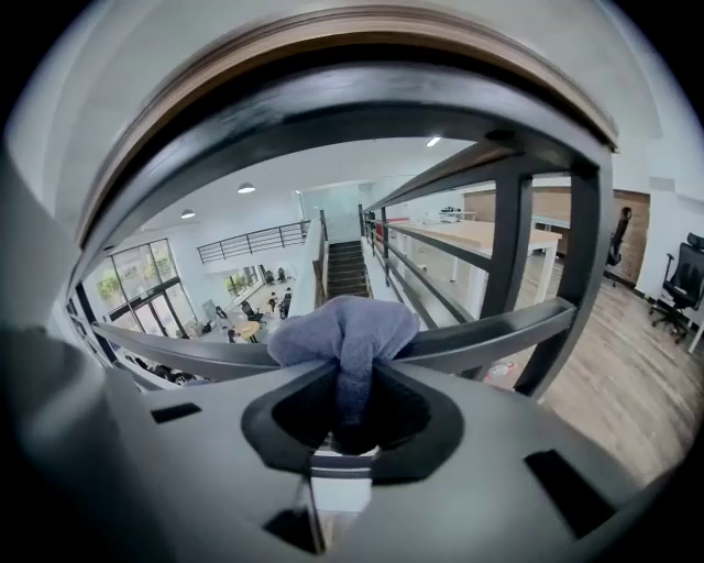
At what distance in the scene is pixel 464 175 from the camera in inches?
12.36

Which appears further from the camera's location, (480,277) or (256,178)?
(256,178)

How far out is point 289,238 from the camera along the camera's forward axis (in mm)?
6237

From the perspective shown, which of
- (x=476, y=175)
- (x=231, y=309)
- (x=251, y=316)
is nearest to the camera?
(x=476, y=175)

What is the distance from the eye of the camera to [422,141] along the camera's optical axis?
15.018 feet

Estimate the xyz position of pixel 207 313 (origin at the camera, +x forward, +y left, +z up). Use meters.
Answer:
(6.329, 7.075, -1.877)

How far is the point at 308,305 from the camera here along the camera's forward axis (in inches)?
140.80

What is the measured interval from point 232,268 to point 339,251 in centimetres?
500.5

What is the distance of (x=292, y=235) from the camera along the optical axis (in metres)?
6.249

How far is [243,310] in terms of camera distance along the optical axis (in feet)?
18.675

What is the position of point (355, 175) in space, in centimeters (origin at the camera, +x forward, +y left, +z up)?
(537.4, -5.4, 354.9)

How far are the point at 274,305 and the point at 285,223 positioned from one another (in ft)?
10.710

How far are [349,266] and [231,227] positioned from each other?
5370 millimetres

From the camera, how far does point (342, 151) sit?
16.205 ft

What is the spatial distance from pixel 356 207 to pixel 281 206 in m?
3.263

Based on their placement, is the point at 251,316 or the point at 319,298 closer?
the point at 319,298

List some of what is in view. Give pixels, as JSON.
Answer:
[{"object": "cloth", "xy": [343, 335]}, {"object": "dark metal bar", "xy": [484, 329]}]

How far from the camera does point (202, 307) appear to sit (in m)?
6.154
